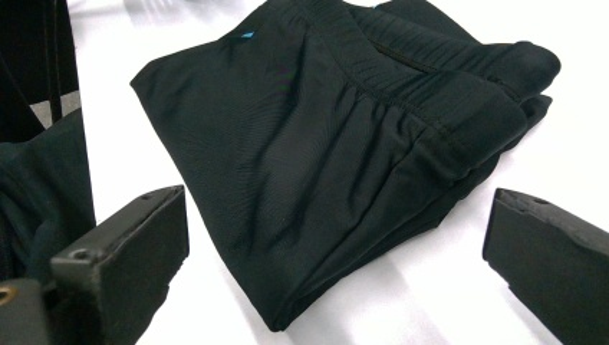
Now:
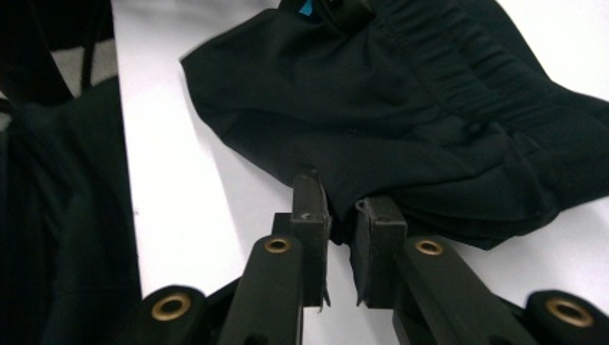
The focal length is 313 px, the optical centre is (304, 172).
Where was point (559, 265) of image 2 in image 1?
hidden
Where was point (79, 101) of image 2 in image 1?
[47, 132]
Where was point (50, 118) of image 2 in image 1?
[19, 152]
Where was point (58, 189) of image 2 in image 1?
[27, 218]
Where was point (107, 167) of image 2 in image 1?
[77, 191]
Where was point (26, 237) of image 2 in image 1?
out of view
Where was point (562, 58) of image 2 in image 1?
[496, 26]
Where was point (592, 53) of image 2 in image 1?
[523, 19]
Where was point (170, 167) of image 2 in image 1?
[127, 173]
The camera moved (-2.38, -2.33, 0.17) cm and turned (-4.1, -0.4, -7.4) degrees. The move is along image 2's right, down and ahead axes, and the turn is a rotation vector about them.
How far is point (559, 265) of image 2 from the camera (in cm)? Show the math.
Match in image 1: hidden, so can't triangulate
Depth by eye ≈ 14.2 cm
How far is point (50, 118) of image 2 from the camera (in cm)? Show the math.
Match in image 1: (19, 152)
Lens distortion: small
With the camera's turn undone = (19, 152) rotated by (4.1, 0.4, 7.4) degrees = (26, 93)
Parallax in y = 93 - 118 = -25 px
Pixels from centre = 93 - 172 = -79 px
Depth = (focal length · move down - pixels from centre · move ahead) / parallax = (313 · (-2.33) - (-79) · 0.17) / (-25) = (-729.29 - (-13.43)) / (-25) = -715.86 / (-25) = 28.6 cm
